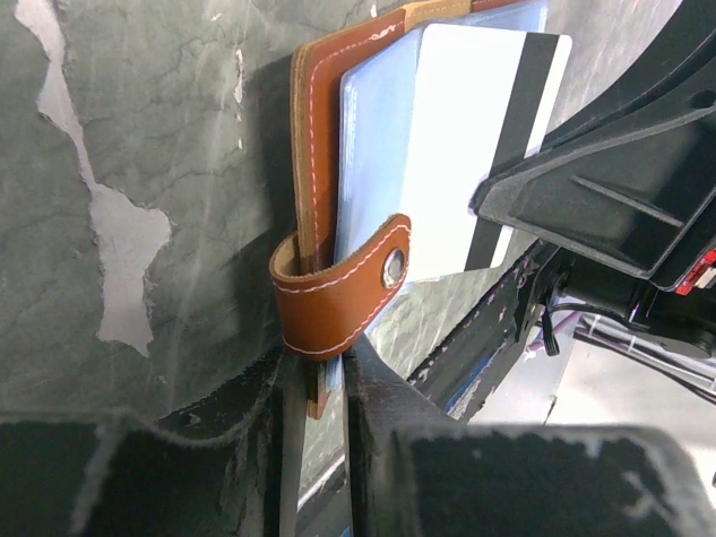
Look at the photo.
The point at (664, 273) is less than 30 centimetres from camera, true? (Y/N)
Answer: Y
From this vantage point, how far off is the point at (83, 407)? No need to be exact.
Answer: 10 centimetres
From the camera's point of view, is the point at (1, 223) more than 4 centimetres away? (Y/N)
Answer: Y
the point at (155, 279) or the point at (372, 193) nearer to camera
Answer: The point at (155, 279)
Quick sanity check: the point at (359, 81) more than 4.7 centimetres out from the camera? (Y/N)
Answer: Y
Could you estimate how far the point at (447, 330) is from the camera? No need to be exact.
Answer: 27 centimetres
Calculate the distance from the point at (664, 273) to the point at (83, 407). No need to be exact.
Answer: 20 centimetres
If you measured straight from the point at (359, 81) to the point at (155, 279) with a ruler, what would you get? No need to be exact.
Answer: 6 centimetres
